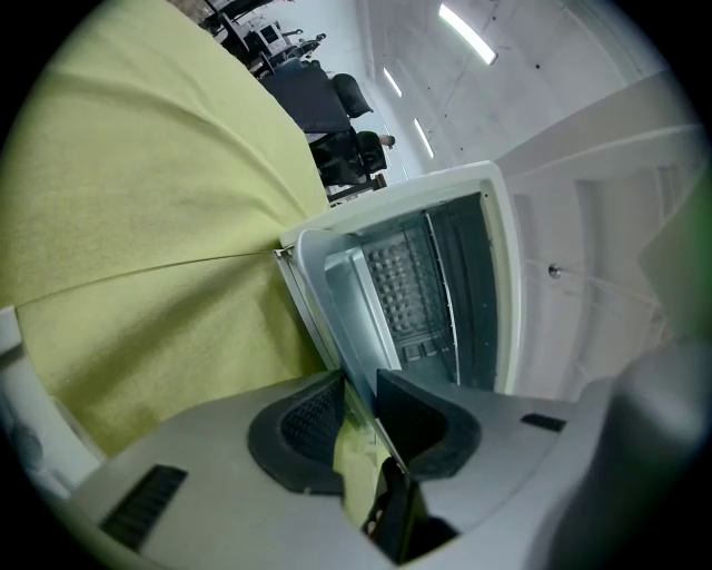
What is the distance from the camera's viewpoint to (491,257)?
0.534ft

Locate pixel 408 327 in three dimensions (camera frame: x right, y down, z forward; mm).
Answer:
(143, 114, 456)

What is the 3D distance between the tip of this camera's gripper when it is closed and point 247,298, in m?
0.116

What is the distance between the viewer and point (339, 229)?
16.4 centimetres

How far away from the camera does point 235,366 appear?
102 millimetres

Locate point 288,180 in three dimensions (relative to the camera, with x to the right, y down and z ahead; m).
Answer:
(-0.130, -0.201, 0.275)

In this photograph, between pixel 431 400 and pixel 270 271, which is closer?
pixel 431 400

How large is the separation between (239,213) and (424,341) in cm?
47.8

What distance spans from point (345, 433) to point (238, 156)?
40.6 centimetres

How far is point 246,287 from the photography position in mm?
136

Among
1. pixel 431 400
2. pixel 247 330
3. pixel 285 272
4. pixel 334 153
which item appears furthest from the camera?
pixel 334 153

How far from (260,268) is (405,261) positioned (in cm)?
33.3

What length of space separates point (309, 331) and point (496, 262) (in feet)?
0.714

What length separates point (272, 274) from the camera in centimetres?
17.5

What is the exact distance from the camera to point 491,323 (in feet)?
0.639

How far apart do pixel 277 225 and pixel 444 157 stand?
5.000m

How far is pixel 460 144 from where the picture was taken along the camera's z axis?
8.931 ft

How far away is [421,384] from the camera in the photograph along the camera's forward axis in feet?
0.239

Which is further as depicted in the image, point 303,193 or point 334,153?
point 334,153

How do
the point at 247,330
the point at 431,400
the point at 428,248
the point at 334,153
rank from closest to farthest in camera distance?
the point at 431,400, the point at 247,330, the point at 428,248, the point at 334,153

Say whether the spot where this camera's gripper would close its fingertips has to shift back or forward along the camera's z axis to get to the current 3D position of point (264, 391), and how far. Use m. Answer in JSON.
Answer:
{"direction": "back", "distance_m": 0.047}

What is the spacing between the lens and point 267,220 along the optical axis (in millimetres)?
190

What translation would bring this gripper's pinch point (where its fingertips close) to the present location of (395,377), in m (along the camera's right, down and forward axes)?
(0.013, -0.004, -0.025)

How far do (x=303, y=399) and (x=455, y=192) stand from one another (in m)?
0.199

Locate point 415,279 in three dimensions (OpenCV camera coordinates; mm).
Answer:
(147, -18, 417)

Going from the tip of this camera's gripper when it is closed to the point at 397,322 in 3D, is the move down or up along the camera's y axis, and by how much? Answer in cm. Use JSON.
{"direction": "down", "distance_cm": 4.4}

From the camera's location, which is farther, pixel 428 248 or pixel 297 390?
pixel 428 248
